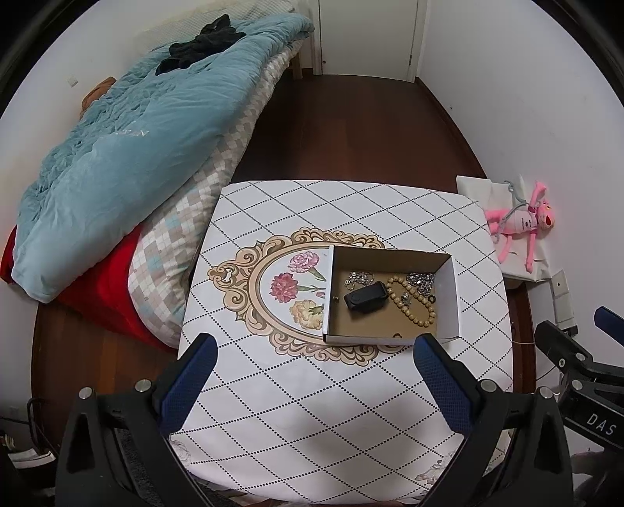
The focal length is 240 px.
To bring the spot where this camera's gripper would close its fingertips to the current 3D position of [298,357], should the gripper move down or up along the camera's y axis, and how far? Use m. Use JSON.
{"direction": "down", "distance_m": 0.097}

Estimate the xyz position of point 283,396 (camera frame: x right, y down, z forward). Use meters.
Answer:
(-0.042, 0.184, 0.298)

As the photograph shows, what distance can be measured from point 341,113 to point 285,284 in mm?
1408

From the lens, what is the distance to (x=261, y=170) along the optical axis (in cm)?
110.3

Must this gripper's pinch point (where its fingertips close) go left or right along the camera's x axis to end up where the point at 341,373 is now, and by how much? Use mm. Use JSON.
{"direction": "right", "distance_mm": 39}

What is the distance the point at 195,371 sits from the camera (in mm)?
85

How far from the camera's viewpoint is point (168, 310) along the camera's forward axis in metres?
0.368

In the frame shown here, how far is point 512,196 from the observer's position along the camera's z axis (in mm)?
700

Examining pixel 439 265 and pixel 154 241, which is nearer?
pixel 439 265

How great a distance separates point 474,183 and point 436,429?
0.883 meters

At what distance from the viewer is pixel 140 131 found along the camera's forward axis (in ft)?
1.095

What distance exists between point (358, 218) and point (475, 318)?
0.273 metres

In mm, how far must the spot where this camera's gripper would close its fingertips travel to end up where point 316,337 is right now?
215

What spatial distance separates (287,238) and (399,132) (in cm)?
124.8

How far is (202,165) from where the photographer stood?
1.586ft

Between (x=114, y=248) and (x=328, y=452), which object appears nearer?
(x=328, y=452)

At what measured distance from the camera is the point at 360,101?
4.593ft

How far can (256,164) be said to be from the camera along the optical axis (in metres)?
1.123

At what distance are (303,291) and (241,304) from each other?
0.324 ft

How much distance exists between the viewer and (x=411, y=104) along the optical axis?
1.405m

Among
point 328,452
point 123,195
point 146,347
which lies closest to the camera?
point 328,452

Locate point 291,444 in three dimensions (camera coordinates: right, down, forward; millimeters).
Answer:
(-31, 253, 265)

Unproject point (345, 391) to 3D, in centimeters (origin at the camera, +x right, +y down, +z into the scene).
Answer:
(4.4, 17.7, 29.8)

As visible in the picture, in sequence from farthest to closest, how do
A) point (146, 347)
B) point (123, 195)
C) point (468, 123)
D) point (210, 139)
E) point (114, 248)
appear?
point (468, 123) > point (146, 347) > point (210, 139) > point (114, 248) > point (123, 195)

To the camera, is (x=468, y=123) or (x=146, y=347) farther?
(x=468, y=123)

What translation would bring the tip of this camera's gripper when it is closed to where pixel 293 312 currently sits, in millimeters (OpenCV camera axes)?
(-29, 36, 220)

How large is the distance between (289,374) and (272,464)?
0.147m
